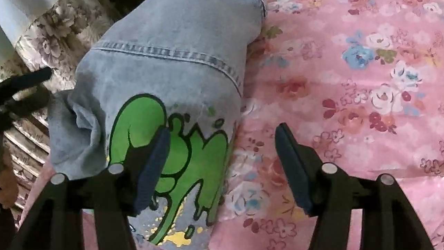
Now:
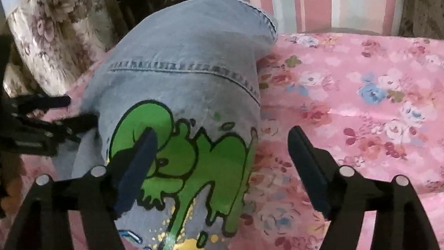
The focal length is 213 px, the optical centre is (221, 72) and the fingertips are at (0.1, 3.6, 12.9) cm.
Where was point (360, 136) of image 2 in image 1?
[340, 107]
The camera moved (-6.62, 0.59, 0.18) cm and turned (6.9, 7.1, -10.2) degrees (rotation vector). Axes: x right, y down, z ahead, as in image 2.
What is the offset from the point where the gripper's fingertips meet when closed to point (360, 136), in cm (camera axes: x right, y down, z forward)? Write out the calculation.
In image 1: (340, 107)
Lens distortion: too large to triangulate
Depth by eye ≈ 18.6 cm
Right of the camera ≈ 14.9 cm
Down from the camera ≈ 6.9 cm
Offset = (right, down, depth) − fingertips = (14.9, 6.9, 18.6) − (0.1, 3.6, 12.9) = (14.8, 3.3, 5.7) cm
Between the fingers? no
